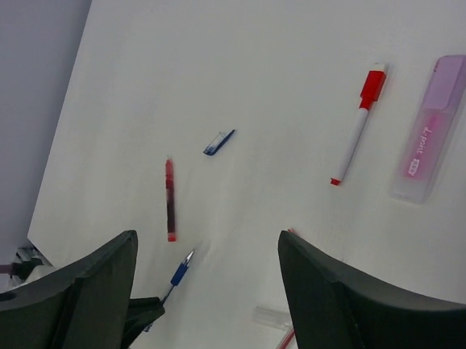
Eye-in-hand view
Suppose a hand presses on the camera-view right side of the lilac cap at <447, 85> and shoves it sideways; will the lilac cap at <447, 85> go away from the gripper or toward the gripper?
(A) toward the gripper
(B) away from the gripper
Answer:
A
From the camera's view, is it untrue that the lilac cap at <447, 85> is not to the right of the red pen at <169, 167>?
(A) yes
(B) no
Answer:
A
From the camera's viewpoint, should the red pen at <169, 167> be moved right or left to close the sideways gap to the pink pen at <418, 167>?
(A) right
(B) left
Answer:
A
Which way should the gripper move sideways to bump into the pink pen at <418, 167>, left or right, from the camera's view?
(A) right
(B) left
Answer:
A
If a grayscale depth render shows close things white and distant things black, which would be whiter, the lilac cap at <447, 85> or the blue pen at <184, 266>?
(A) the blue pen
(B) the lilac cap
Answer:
B
